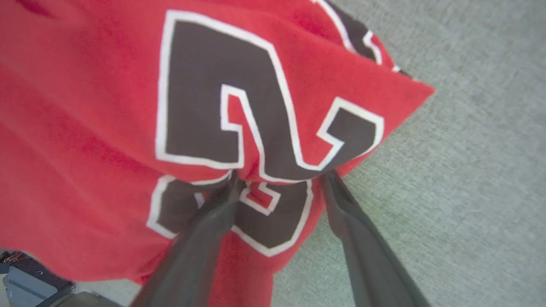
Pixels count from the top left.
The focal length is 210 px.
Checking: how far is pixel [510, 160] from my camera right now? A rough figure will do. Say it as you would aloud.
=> Eight centimetres
